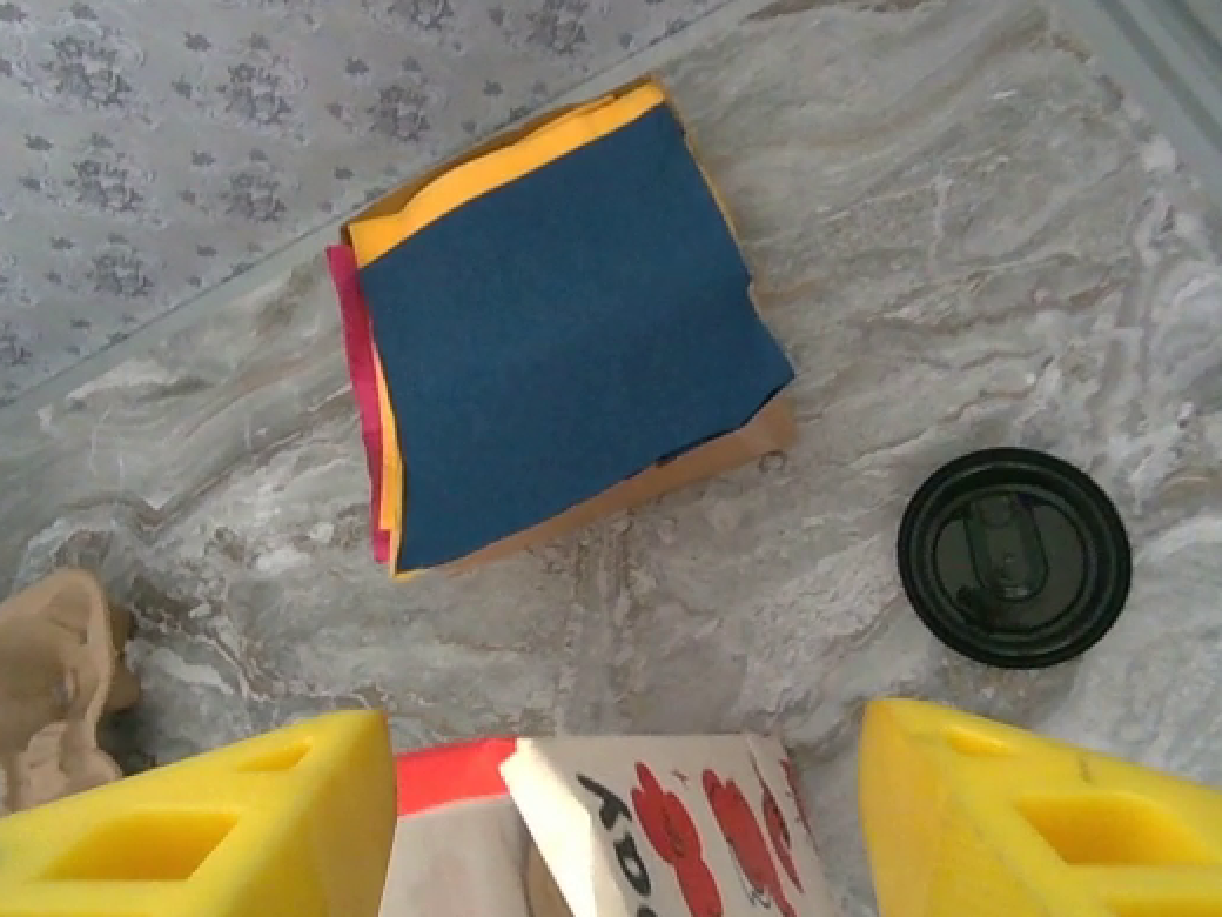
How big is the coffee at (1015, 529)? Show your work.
Real size ≈ 9.0 cm
Edge pixels: (1015, 447), (1015, 668)
Size in pixels = 668 − 447 = 221 px
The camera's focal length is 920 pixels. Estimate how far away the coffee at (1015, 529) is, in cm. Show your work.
Distance = focal length × real size / size in pixels = 920 × 9.0 / 221 = 37.5 cm
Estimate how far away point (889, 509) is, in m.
0.424
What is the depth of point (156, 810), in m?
0.071
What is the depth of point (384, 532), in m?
0.446
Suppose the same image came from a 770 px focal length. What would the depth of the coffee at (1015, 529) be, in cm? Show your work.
Distance = focal length × real size / size in pixels = 770 × 9.0 / 221 = 31.4 cm
